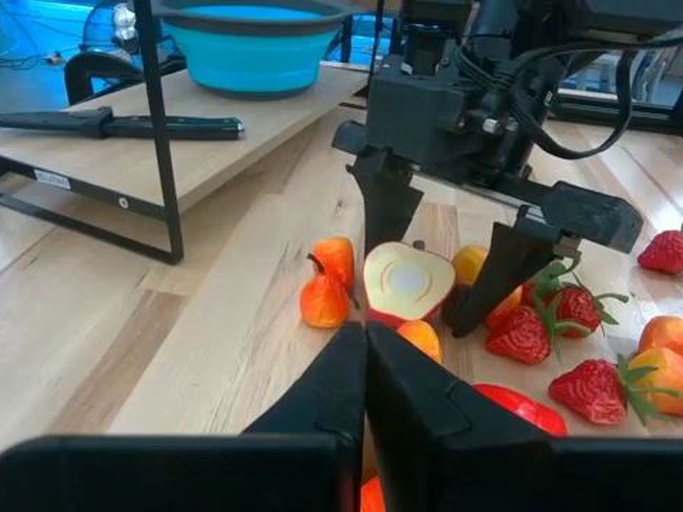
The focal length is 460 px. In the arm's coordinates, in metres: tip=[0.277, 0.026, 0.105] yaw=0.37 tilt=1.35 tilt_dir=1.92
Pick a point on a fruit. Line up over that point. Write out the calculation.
Fruit: pixel (670, 333)
Spot straight below the gripper: below the picture
Gap right in the picture ≈ 0.193 m
Gap up in the picture ≈ 0.116 m
Picture right, in the arm's axes = (cos(yaw), sin(yaw)) = (cos(0.37), sin(0.37)) = (0.932, 0.362)
Picture up, in the arm's axes = (-sin(yaw), cos(yaw)) = (-0.362, 0.932)
Move = gap right × picture right + gap up × picture up = 0.193 × (0.932, 0.362) + 0.116 × (-0.362, 0.932) = (0.138, 0.178) m
Goal = tip + move = (0.277, 0.026) + (0.138, 0.178) = (0.415, 0.204) m
Length of the move = √(0.138² + 0.178²) = 0.225 m
Lined up before the move (within 0.02 m)? 0.225 ≥ 0.02, so no
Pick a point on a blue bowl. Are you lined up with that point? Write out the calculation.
Blue bowl: pixel (249, 41)
Spot straight below the gripper: below the picture
Gap right in the picture ≈ -0.082 m
Gap up in the picture ≈ 0.384 m
Picture right, in the arm's axes = (cos(yaw), sin(yaw)) = (cos(0.37), sin(0.37)) = (0.932, 0.362)
Picture up, in the arm's axes = (-sin(yaw), cos(yaw)) = (-0.362, 0.932)
Move = gap right × picture right + gap up × picture up = -0.082 × (0.932, 0.362) + 0.384 × (-0.362, 0.932) = (-0.215, 0.328) m
Goal = tip + move = (0.277, 0.026) + (-0.215, 0.328) = (0.062, 0.354) m
Length of the move = √((-0.215)² + 0.328²) = 0.392 m
Lined up (within 0.02 m)? 0.392 ≥ 0.02, so no
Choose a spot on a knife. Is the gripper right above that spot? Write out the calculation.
Knife: pixel (94, 123)
Spot straight below the gripper: below the picture
Gap right in the picture ≈ -0.198 m
Gap up in the picture ≈ 0.296 m
Picture right, in the arm's axes = (cos(yaw), sin(yaw)) = (cos(0.37), sin(0.37)) = (0.932, 0.362)
Picture up, in the arm's axes = (-sin(yaw), cos(yaw)) = (-0.362, 0.932)
Move = gap right × picture right + gap up × picture up = -0.198 × (0.932, 0.362) + 0.296 × (-0.362, 0.932) = (-0.292, 0.204) m
Goal = tip + move = (0.277, 0.026) + (-0.292, 0.204) = (-0.015, 0.230) m
Length of the move = √((-0.292)² + 0.204²) = 0.356 m
Lined up (within 0.02 m)? 0.356 ≥ 0.02, so no
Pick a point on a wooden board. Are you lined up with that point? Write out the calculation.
Wooden board: pixel (114, 162)
Spot straight below the gripper: below the picture
Gap right in the picture ≈ -0.167 m
Gap up in the picture ≈ 0.250 m
Picture right, in the arm's axes = (cos(yaw), sin(yaw)) = (cos(0.37), sin(0.37)) = (0.932, 0.362)
Picture up, in the arm's axes = (-sin(yaw), cos(yaw)) = (-0.362, 0.932)
Move = gap right × picture right + gap up × picture up = -0.167 × (0.932, 0.362) + 0.250 × (-0.362, 0.932) = (-0.246, 0.173) m
Goal = tip + move = (0.277, 0.026) + (-0.246, 0.173) = (0.031, 0.199) m
Length of the move = √((-0.246)² + 0.173²) = 0.301 m
Lined up (within 0.02 m)? 0.301 ≥ 0.02, so no
